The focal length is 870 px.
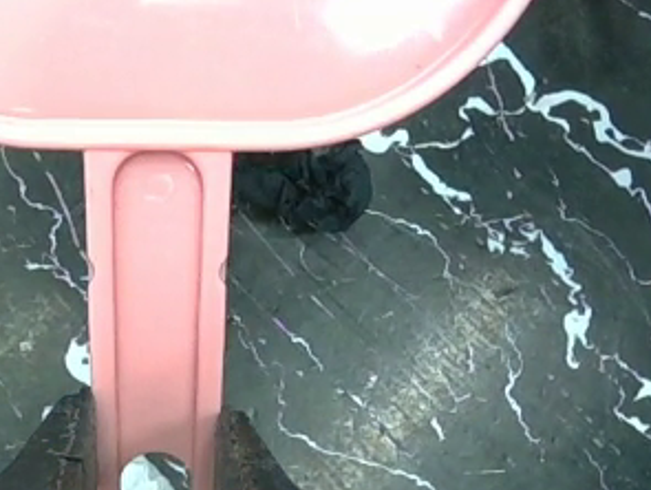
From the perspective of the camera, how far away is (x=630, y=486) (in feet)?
1.06

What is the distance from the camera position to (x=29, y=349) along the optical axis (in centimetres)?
28.1

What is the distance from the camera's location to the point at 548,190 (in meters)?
0.33

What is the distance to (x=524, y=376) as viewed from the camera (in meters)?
0.32

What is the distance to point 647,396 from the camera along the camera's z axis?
32.9 cm

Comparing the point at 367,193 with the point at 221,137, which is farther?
the point at 367,193

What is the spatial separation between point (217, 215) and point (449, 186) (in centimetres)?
19.9

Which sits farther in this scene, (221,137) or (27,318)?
(27,318)

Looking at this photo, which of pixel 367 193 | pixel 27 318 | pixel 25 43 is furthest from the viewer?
pixel 367 193

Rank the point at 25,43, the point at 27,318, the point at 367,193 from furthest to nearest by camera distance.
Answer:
1. the point at 367,193
2. the point at 27,318
3. the point at 25,43

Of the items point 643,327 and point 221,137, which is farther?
point 643,327

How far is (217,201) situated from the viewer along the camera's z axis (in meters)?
0.13

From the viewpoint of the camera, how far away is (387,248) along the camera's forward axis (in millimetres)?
315

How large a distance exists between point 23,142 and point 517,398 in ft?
0.76

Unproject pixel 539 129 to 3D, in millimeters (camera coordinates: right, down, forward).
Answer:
(75, -41, 335)

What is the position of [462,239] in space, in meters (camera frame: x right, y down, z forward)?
(0.047, -0.001, 0.322)

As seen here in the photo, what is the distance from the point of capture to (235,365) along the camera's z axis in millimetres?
297

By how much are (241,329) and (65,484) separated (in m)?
0.20

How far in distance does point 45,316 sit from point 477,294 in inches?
6.00

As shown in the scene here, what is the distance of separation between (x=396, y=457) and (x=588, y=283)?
0.09m

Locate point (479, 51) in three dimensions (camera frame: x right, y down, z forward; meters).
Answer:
(0.022, -0.028, 0.135)

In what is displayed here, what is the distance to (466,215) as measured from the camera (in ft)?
1.06

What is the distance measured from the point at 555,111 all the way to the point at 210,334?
0.755ft
